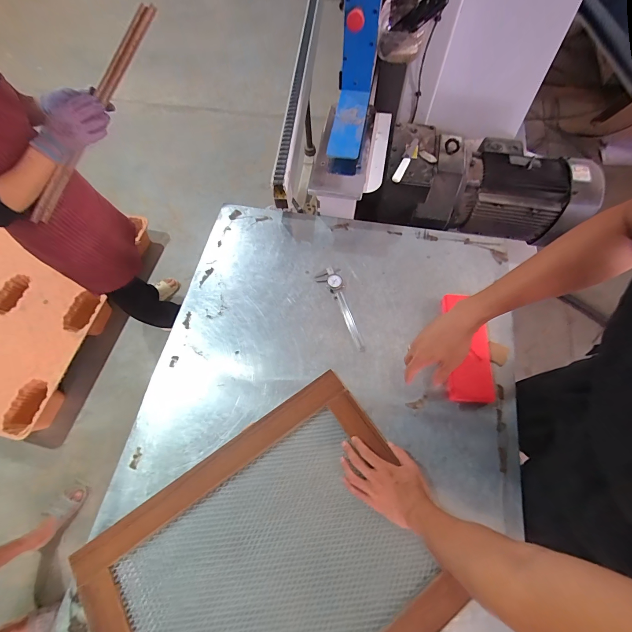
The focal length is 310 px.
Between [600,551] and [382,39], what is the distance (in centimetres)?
103.4

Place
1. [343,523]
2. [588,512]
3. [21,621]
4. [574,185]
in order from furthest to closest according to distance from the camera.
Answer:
1. [21,621]
2. [574,185]
3. [343,523]
4. [588,512]

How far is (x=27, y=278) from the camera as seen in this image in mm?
1514

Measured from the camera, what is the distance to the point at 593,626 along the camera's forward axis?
0.221m

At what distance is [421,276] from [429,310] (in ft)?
0.316

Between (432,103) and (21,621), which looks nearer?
(432,103)

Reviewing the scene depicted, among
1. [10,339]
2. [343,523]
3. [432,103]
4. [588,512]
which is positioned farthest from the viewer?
[10,339]

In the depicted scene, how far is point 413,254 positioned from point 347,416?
448 millimetres

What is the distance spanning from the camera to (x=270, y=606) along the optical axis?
0.539m

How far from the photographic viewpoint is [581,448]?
0.459 metres

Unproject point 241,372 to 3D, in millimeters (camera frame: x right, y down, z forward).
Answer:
(-170, 128, 697)

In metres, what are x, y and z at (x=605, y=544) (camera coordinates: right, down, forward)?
(0.401, 0.316, 0.424)

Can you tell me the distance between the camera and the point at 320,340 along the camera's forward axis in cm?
72.0

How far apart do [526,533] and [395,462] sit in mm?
278

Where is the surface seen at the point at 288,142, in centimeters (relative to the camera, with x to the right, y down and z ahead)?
(-7.1, -44.8, 78.9)

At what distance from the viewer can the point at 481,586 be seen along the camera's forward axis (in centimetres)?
30.7

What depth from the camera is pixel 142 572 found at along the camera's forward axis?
1.787 ft

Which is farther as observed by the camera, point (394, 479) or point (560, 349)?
point (560, 349)

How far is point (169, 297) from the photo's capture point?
154.5 cm

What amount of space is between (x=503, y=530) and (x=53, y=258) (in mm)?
1313

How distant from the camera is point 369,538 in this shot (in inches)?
22.72

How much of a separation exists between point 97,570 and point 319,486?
415 millimetres

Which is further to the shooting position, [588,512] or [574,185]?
[574,185]
